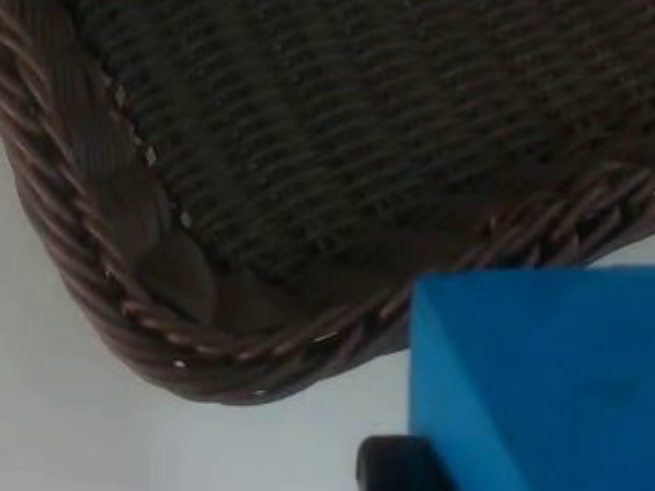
Which one is more distant from the lens: the spot at (274, 179) or the blue cube seen at (624, 452)?
The spot at (274, 179).
What's nearer the camera in this picture, the spot at (510, 315) or the spot at (358, 266)?
The spot at (510, 315).
From the spot at (387, 51), how far is the spot at (378, 129)?
About 2.6cm.
